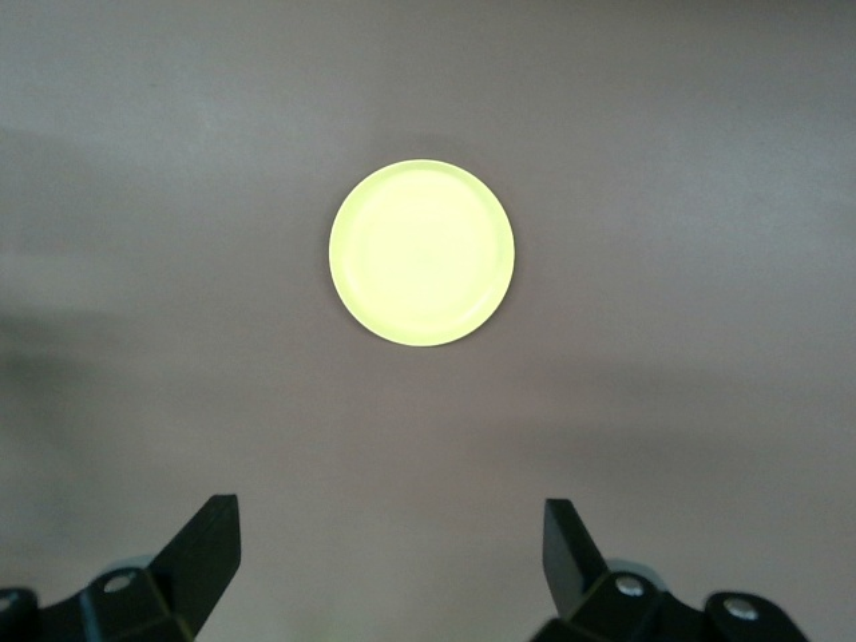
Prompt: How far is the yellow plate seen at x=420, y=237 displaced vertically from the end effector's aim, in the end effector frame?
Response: 0.104 m up

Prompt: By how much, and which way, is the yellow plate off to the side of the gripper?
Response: 0.003 m right

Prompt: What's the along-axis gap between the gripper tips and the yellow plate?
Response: 0.376 m

